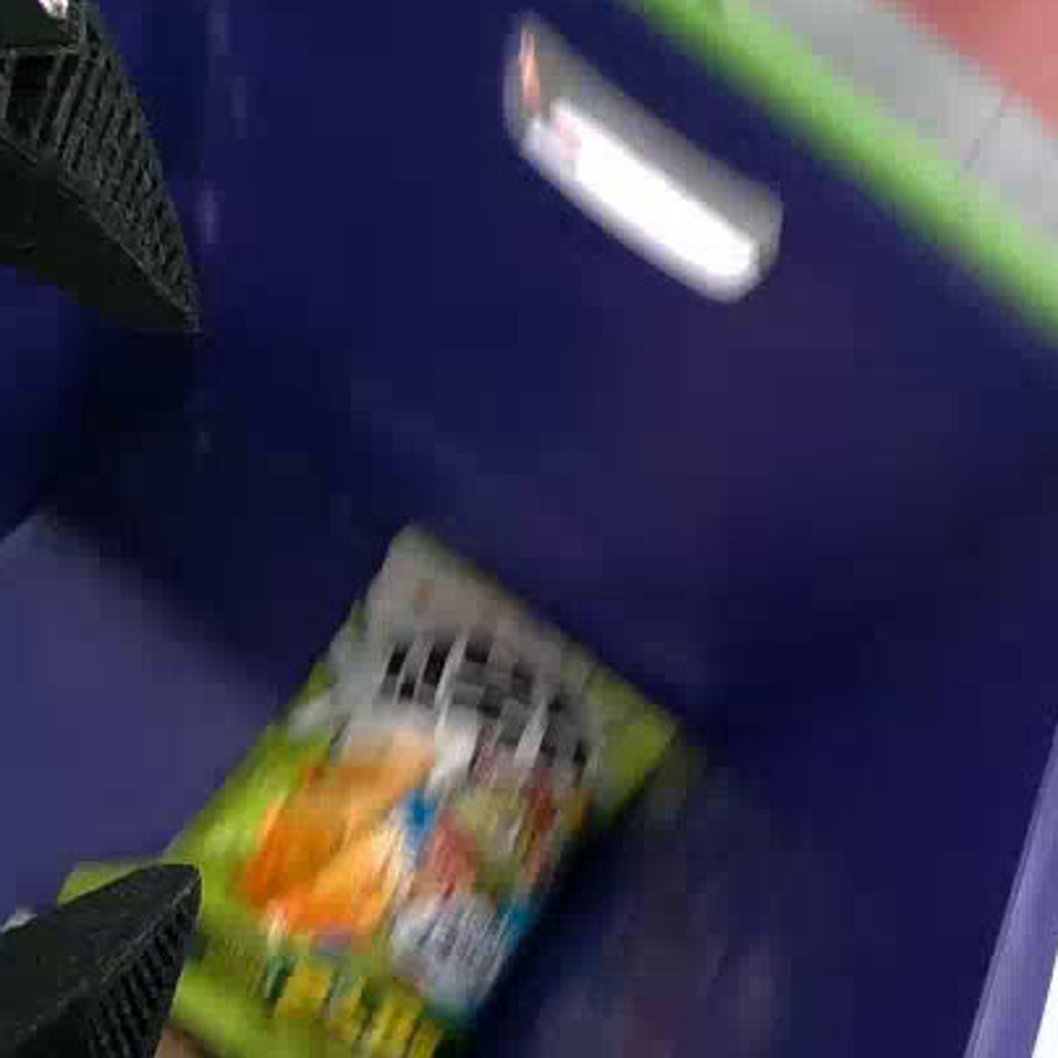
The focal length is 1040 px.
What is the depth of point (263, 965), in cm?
38.6
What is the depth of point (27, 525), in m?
0.446
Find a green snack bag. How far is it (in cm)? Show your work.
Location: (388, 836)
Edge pixels: (250, 755), (528, 927)
Apparent span = √((528 - 250)² + (927 - 755)²) = 327 px
Physical span ≈ 13.9 cm
Depth = focal length × physical span / apparent span = 1040 × 13.9 / 327 = 44.2 cm
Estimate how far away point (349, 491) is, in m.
0.475
